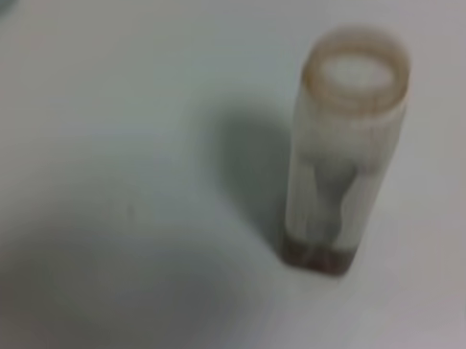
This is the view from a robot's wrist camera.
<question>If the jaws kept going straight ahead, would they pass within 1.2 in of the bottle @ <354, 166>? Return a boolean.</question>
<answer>false</answer>
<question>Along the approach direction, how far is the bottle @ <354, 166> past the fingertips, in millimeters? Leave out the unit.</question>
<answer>102</answer>
